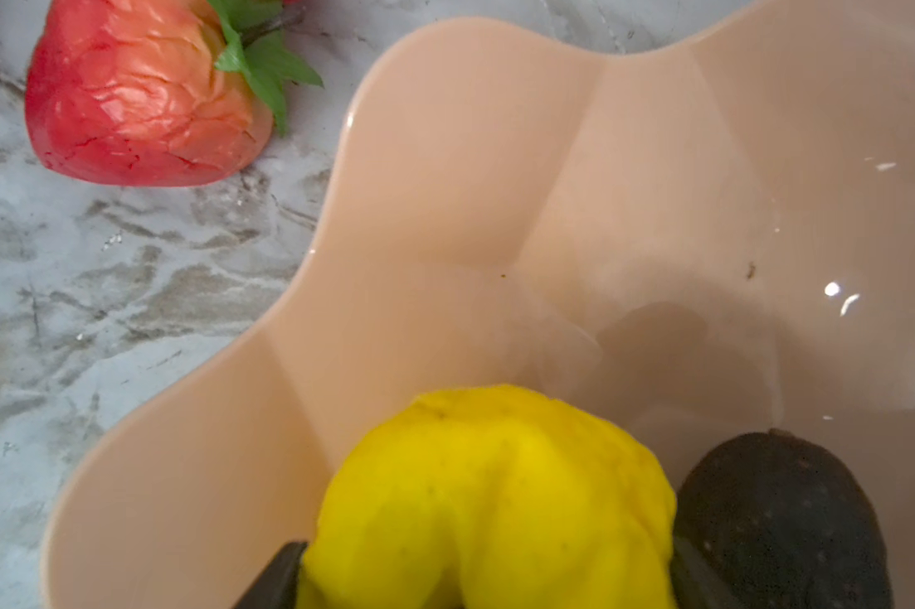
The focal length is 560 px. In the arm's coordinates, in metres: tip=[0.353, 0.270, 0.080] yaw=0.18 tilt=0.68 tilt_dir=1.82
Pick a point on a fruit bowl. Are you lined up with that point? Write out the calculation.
Fruit bowl: pixel (782, 220)
Where the gripper would land, going straight down: (479, 569)
Offset right in the image ≈ 0.073 m
Offset up in the image ≈ 0.065 m
Image right, in the arm's axes = (cos(yaw), sin(yaw)) = (cos(0.18), sin(0.18)) = (0.984, 0.179)
Image up, in the arm's axes = (-sin(yaw), cos(yaw)) = (-0.179, 0.984)
Move = offset right × image right + offset up × image up = 0.073 × (0.984, 0.179) + 0.065 × (-0.179, 0.984) = (0.060, 0.077) m
Target = tip + move = (0.353, 0.270) + (0.060, 0.077) = (0.413, 0.347) m
Distance to move = √(0.060² + 0.077²) = 0.098 m
Lined up (within 0.02 m)? 0.098 ≥ 0.02, so no
